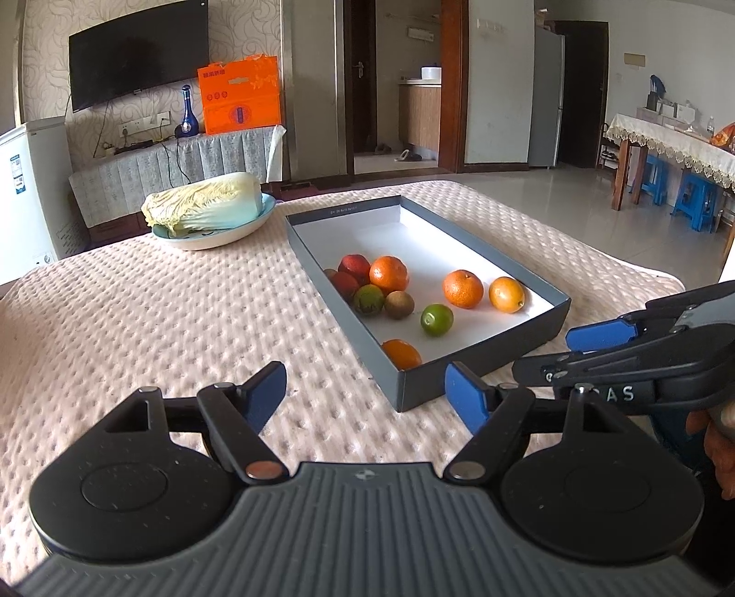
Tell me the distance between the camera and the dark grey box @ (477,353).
0.23 m
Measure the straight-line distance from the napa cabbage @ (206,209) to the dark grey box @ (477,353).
0.42 m
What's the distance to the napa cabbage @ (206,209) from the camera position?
0.46 m
